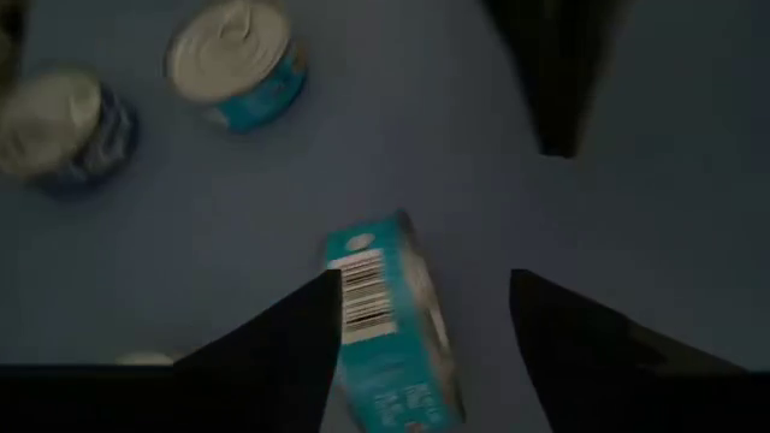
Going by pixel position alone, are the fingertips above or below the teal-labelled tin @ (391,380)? Above.
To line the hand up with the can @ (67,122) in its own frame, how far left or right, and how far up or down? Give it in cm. left: 21.5 and up: 2.7
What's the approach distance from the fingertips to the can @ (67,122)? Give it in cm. 15.7
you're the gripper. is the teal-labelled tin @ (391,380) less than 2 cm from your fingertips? No.
